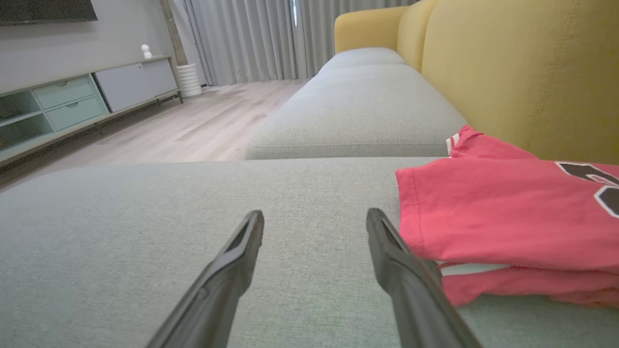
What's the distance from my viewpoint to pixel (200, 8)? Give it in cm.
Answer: Looks like 345 centimetres.
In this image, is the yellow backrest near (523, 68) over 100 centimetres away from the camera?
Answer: No
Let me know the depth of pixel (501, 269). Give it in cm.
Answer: It's roughly 16 centimetres from the lens.
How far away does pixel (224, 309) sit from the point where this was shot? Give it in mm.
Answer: Close to 66 millimetres.
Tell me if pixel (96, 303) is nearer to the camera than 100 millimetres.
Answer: No
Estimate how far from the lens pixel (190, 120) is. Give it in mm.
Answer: Close to 2240 millimetres.
